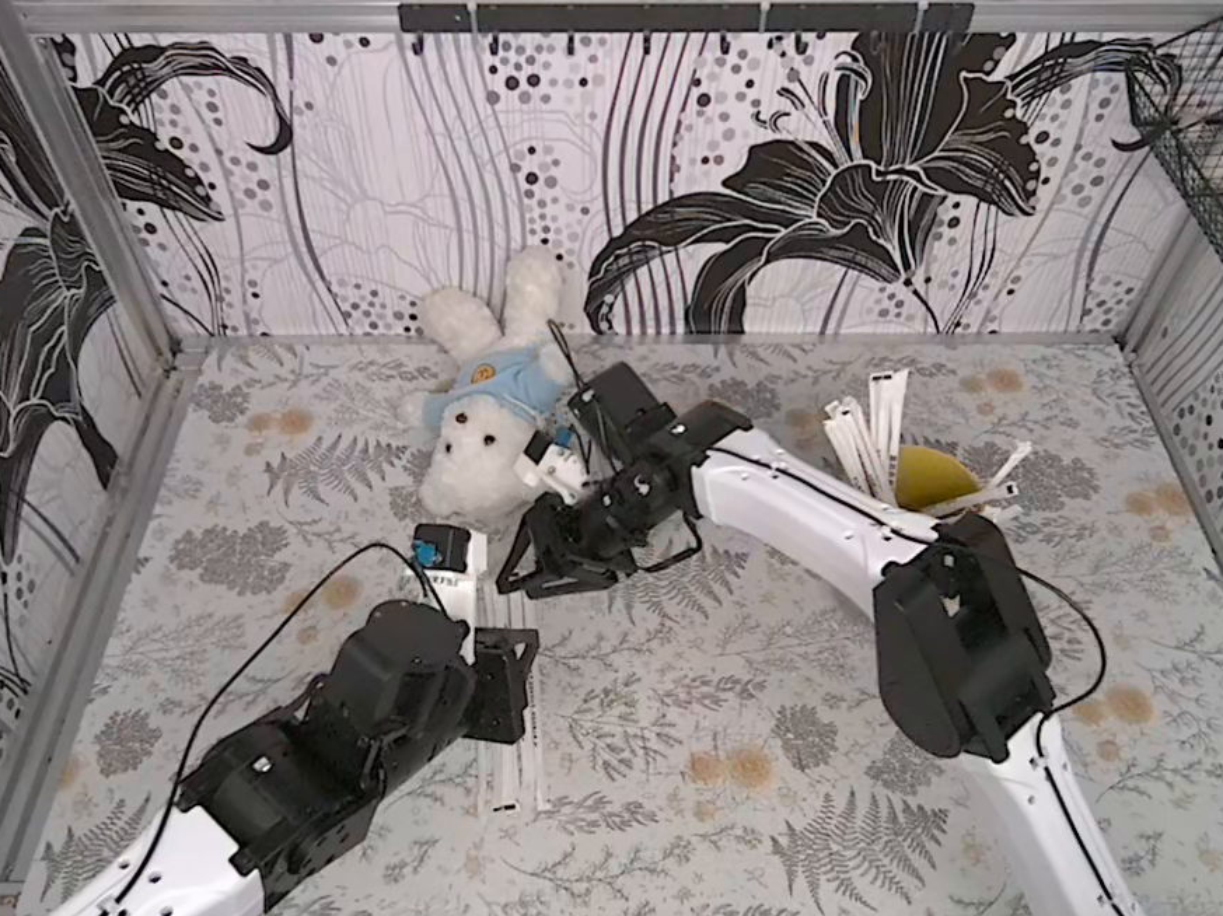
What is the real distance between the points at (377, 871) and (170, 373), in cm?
68.5
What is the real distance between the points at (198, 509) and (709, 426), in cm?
62.1
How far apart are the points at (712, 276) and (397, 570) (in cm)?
66.2
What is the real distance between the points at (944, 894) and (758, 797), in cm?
16.5
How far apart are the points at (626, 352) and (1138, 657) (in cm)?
63.0
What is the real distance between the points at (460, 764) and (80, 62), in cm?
75.9
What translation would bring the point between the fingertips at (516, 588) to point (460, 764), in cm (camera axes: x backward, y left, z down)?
2.4, 4.8, 15.2
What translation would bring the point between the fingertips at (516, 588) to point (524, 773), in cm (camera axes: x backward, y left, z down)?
3.6, -1.0, 15.6
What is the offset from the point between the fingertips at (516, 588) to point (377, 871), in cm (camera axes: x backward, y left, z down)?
7.7, 11.0, 22.5
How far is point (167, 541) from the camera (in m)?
1.062
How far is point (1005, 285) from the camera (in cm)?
123.1
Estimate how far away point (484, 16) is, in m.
0.925
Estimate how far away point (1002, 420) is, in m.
1.168
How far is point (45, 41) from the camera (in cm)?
96.2
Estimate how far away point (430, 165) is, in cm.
109.9
